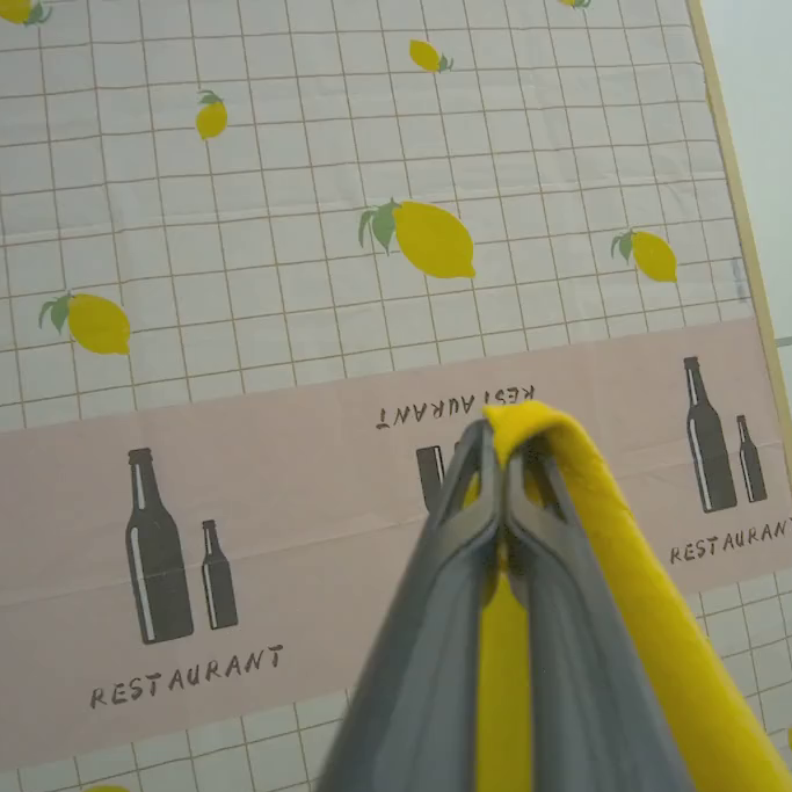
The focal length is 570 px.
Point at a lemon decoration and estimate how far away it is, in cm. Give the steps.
Position in the image: (93, 314)
Endpoints: (51, 301), (128, 340)
Apparent size = √((128 − 51)² + (340 − 301)²) = 86 px
Real size ≈ 7.7 cm
Depth = focal length × real size ÷ apparent size = 570 × 7.7 ÷ 86 = 51.0 cm
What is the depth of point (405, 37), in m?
0.62
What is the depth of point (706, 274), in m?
0.68
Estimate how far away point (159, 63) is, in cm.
55.3
